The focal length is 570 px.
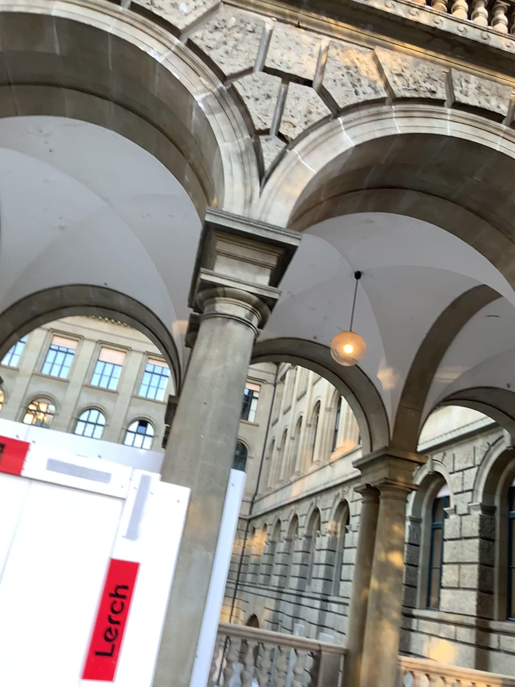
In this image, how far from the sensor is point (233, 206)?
3.67 meters

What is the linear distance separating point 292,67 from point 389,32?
3.21 feet

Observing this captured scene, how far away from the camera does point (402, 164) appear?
15.0ft

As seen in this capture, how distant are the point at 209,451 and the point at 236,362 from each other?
52cm

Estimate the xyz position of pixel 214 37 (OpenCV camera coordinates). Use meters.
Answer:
(-0.30, -2.15, 4.11)

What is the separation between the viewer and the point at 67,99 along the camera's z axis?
4734mm

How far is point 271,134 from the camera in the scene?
12.9ft

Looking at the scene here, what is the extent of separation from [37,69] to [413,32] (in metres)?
2.96

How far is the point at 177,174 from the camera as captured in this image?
15.7 feet

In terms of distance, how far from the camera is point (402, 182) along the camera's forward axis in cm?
482

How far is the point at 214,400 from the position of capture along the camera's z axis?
3195 mm

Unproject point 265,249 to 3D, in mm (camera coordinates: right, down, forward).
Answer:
(56, -539, 3553)

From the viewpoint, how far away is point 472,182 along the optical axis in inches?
182

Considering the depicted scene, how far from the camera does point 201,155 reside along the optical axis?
14.6 feet

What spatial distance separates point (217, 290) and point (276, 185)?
90cm

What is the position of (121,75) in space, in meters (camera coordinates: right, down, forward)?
(-1.03, -1.98, 4.33)

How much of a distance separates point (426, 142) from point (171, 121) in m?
1.96
